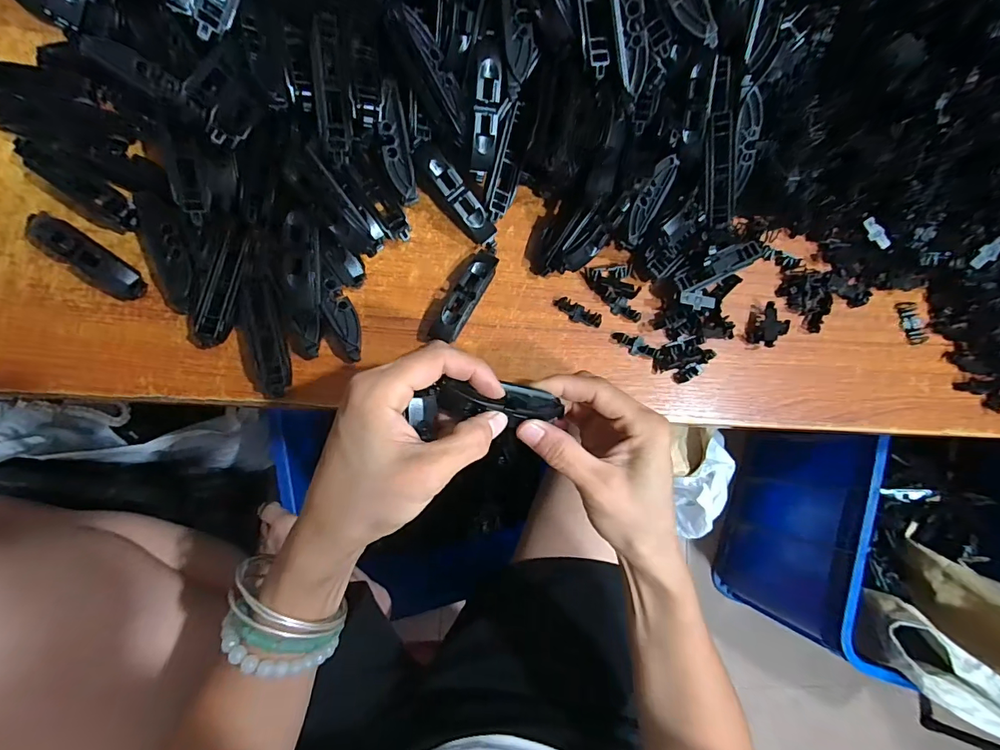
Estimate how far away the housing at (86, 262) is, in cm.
27.4
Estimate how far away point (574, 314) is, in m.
0.315
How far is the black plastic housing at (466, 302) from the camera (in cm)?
30.3
